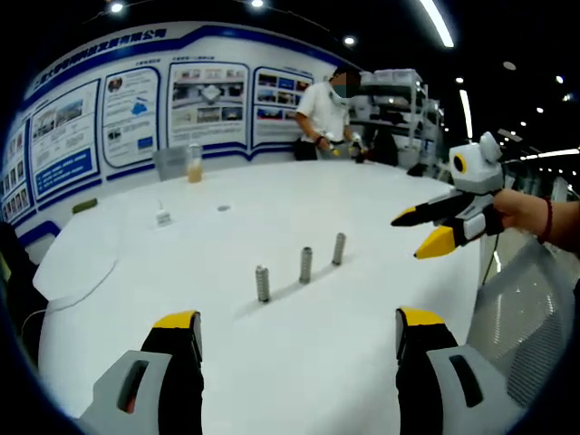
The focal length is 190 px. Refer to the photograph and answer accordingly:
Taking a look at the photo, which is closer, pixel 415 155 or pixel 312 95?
pixel 312 95

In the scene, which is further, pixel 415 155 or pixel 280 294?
pixel 415 155

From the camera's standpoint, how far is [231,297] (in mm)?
239

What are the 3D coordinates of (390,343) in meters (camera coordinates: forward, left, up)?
(0.173, -0.113, -0.145)

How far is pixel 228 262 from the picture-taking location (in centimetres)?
30.8

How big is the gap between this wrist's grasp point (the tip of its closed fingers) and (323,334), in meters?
0.112

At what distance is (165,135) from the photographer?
5.042ft

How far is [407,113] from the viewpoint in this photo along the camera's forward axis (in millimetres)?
2818

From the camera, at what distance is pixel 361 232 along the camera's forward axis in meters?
0.423

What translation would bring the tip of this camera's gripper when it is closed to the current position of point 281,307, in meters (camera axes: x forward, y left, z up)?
(0.116, 0.021, -0.053)

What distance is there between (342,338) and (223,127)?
7.531ft

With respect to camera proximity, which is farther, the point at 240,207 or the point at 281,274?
the point at 240,207

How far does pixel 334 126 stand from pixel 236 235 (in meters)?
1.500

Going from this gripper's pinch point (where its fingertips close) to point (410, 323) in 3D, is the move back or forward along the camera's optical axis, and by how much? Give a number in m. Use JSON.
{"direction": "back", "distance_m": 0.037}

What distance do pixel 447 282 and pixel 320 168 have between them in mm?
1018

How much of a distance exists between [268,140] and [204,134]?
2.808 feet

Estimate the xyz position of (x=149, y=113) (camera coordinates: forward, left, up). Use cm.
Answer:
(130.3, 149.4, 111.0)

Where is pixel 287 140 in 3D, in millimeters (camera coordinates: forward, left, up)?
(2521, 98, 1135)

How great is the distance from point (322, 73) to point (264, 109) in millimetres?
1221

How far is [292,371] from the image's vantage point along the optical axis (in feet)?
0.496

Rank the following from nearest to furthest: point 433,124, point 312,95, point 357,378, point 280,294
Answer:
point 357,378, point 280,294, point 312,95, point 433,124

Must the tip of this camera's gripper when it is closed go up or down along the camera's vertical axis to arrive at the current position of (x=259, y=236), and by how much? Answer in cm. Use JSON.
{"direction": "up", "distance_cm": 2.8}

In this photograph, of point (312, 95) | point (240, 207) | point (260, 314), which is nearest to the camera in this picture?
point (260, 314)

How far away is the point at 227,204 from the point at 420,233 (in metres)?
0.546

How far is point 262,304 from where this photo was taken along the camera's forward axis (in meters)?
0.234

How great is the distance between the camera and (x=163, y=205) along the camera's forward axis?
52.7cm

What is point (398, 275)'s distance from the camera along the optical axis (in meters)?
0.288
